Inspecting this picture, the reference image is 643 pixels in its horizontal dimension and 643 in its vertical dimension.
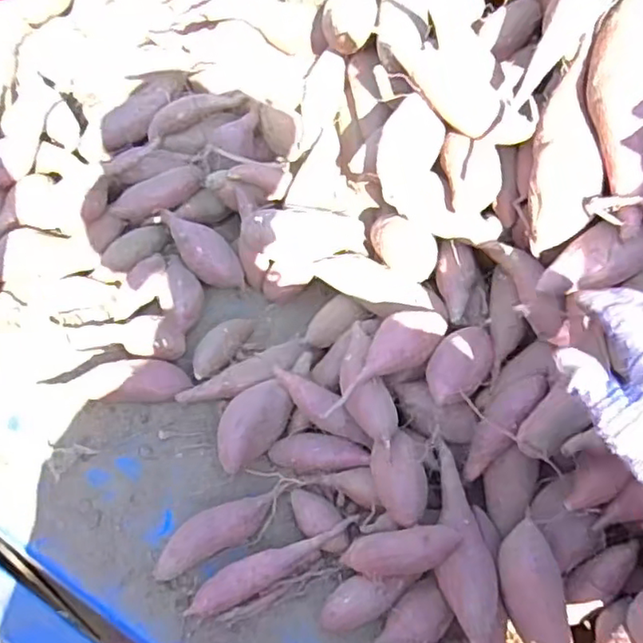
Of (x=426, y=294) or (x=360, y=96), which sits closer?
(x=426, y=294)

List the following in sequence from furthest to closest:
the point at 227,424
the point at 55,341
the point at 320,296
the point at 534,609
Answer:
the point at 320,296 → the point at 55,341 → the point at 227,424 → the point at 534,609

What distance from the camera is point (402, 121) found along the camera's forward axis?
61.1cm

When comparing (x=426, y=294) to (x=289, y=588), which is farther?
(x=426, y=294)

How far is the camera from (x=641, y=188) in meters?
0.508

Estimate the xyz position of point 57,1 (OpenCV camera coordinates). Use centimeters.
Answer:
(-48.9, -59.4, 115.2)

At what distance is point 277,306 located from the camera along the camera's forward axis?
31.04 inches

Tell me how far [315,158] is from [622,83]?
362mm

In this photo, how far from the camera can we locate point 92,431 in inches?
25.30

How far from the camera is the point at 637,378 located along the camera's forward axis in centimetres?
35.5

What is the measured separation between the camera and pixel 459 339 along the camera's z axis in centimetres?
58.9

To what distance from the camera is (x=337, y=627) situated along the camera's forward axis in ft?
1.722

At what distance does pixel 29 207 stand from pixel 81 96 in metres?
0.309

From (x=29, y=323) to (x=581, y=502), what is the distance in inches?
24.19

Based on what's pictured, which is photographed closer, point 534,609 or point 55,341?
point 534,609

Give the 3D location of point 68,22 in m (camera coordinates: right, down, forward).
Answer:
(-0.463, -0.546, 1.136)

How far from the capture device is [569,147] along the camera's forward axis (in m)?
0.547

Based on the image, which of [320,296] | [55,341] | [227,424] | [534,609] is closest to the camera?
[534,609]

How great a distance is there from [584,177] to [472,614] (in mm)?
382

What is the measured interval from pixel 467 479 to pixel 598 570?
13.1 cm

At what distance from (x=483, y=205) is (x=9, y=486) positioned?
1.785 feet

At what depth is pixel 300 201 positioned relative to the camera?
78.4 cm

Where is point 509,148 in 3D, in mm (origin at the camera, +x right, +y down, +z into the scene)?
(183, -169, 607)
